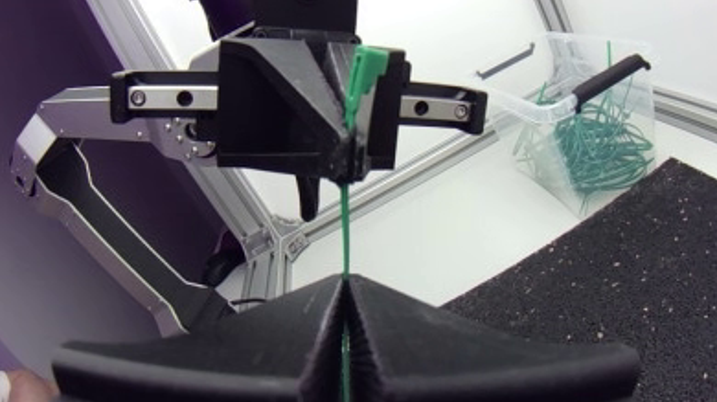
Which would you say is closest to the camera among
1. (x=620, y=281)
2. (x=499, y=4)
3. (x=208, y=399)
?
(x=208, y=399)

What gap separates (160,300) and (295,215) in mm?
462

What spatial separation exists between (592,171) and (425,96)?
1.247ft

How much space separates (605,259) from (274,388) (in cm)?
45.3

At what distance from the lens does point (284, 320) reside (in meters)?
0.07

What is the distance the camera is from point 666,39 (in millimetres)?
473

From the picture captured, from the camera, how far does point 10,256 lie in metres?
1.07

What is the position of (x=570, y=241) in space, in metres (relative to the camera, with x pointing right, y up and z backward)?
(0.251, -0.051, -0.448)

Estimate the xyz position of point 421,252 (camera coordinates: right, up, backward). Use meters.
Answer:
(0.094, -0.077, -0.615)

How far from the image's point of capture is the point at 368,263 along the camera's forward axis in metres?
0.66

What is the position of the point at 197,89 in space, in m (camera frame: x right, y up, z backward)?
(-0.064, 0.044, -0.153)

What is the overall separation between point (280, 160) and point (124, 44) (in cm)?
68.0

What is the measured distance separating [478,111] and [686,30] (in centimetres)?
51.2

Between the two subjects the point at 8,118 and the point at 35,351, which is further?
the point at 8,118

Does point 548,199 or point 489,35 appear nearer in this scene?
point 548,199

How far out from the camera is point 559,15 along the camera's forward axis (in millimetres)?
702

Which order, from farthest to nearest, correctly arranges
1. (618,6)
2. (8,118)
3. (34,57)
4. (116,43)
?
(34,57) > (8,118) > (116,43) > (618,6)

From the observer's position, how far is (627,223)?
0.41m

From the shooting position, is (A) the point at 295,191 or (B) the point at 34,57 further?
(B) the point at 34,57

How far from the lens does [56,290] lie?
122.2 cm

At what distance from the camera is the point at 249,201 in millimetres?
782

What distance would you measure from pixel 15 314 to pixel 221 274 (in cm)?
88.0

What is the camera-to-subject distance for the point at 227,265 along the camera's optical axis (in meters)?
0.91
